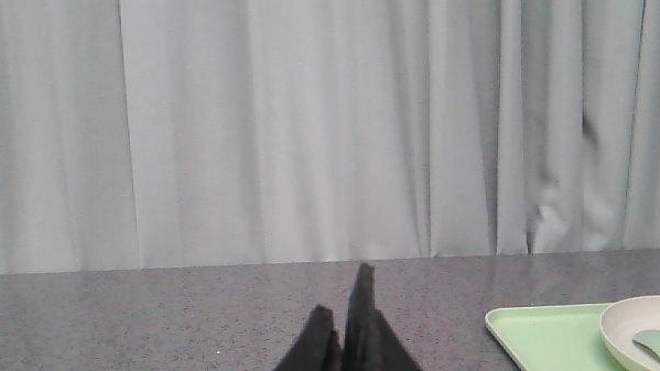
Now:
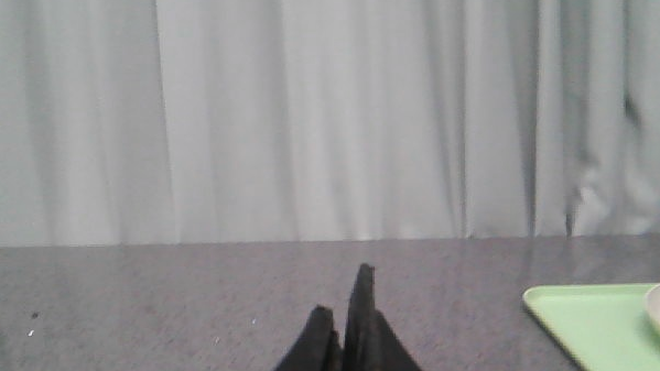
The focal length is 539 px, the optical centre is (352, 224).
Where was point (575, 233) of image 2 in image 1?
[535, 252]
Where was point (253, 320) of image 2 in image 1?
[218, 351]
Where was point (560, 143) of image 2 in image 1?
[519, 164]
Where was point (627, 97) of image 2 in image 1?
[584, 116]
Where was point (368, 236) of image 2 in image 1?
[335, 257]
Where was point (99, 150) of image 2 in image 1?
[58, 175]
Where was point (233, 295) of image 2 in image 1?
[197, 324]
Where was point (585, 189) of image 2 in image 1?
[545, 208]
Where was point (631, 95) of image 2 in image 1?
[589, 114]
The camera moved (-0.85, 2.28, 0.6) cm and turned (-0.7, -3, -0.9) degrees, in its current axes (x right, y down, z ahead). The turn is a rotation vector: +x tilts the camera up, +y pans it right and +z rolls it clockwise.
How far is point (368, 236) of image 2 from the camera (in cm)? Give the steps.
Same point in image 1: (335, 257)
Lens distortion: small
Corrected for the turn = (335, 257) rotated by (0.7, 3, 0.9) degrees = (363, 250)
Shift in y = 250 − 236 = 14 px
Pixels from centre = 250 − 224 = 26 px
Depth = (focal length × move down − pixels from centre × move ahead) / shift = (539 × 2.28 − 26 × 0.6) / 14 = (1228.92 − 15.6) / 14 = 1213.32 / 14 = 86.7 cm
